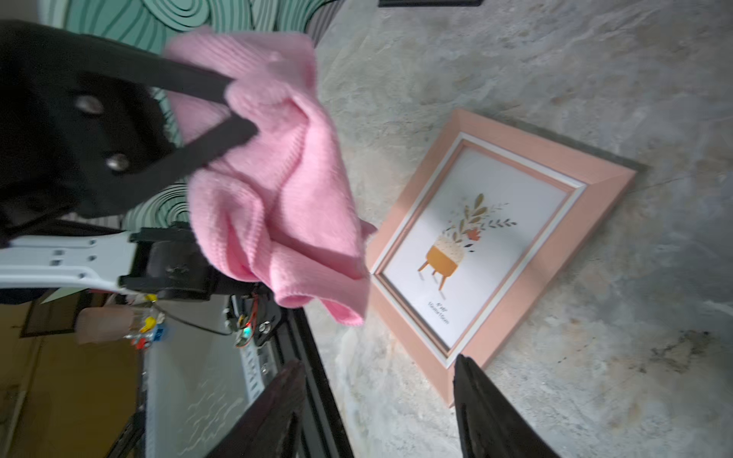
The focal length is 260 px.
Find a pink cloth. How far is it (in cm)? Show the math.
Position in the image: (278, 228)
Endpoints: (189, 192), (344, 167)
Apparent span = √((344 − 189)² + (192 − 167)²) = 157 px
Actual span ≈ 7.5 cm
Distance from the camera = focal length × actual span ÷ apparent span = 260 × 7.5 ÷ 157 = 12.4 cm
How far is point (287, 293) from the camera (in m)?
0.128
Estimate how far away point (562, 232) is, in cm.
17.8
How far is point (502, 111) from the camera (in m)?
0.225
